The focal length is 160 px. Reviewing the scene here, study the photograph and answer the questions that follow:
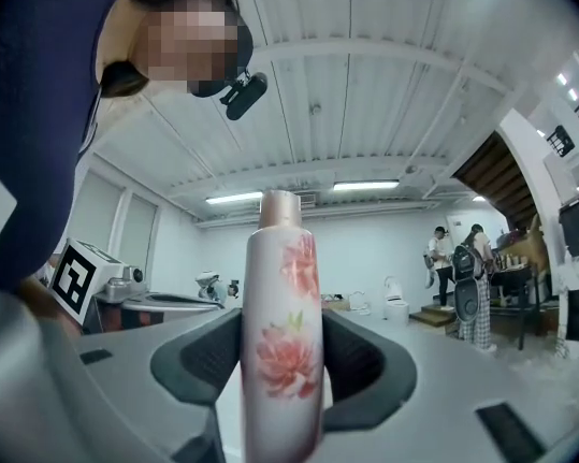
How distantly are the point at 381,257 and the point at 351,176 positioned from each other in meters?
1.997

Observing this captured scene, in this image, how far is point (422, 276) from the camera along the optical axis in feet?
10.754

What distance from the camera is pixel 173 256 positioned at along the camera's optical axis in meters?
3.242

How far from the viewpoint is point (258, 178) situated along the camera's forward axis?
267.0cm

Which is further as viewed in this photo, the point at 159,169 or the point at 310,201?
the point at 310,201

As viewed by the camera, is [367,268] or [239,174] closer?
[239,174]

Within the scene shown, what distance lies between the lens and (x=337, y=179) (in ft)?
10.283

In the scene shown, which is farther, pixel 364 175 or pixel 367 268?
pixel 367 268

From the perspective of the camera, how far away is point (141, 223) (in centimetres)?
258.4

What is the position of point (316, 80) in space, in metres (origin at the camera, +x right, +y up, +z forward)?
(0.302, 1.583, 1.331)

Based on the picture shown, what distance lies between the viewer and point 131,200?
2.369m

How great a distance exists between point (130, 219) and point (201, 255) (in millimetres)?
2130

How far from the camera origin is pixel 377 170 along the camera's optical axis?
9.196 feet

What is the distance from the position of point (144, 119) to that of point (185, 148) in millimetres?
728

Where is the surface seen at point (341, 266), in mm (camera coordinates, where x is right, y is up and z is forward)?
(1188, -815, 3639)

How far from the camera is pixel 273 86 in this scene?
1.382 metres

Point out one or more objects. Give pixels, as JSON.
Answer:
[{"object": "bottle", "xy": [280, 351]}]

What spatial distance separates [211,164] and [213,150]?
348mm
